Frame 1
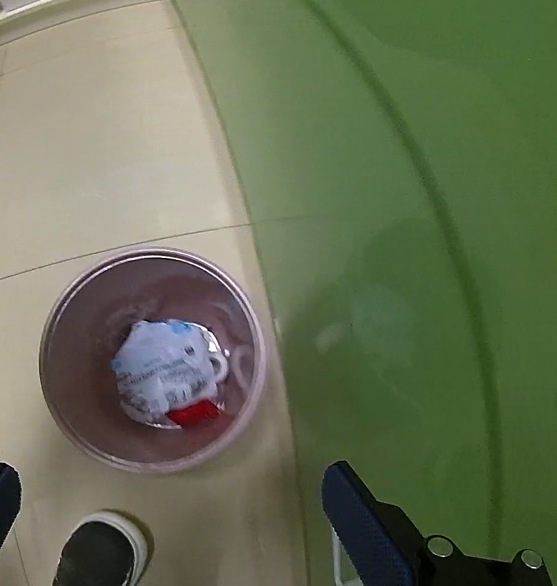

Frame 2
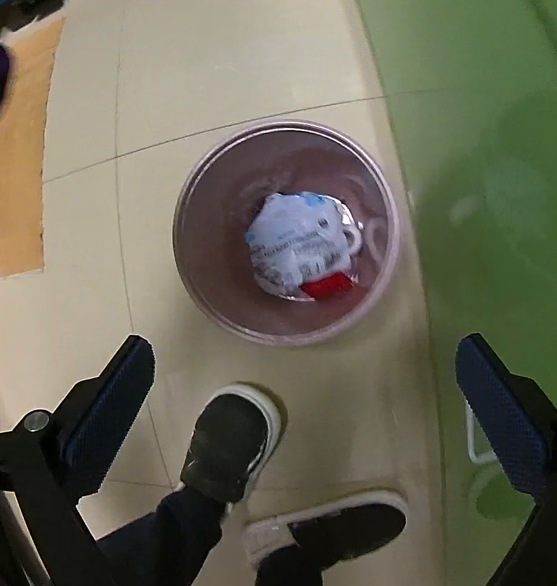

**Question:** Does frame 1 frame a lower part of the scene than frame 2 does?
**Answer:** no

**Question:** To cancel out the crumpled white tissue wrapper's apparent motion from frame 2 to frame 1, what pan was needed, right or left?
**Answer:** left

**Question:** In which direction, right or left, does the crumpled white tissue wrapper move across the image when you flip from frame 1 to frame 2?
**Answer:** right

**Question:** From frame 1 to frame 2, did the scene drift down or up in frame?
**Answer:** up

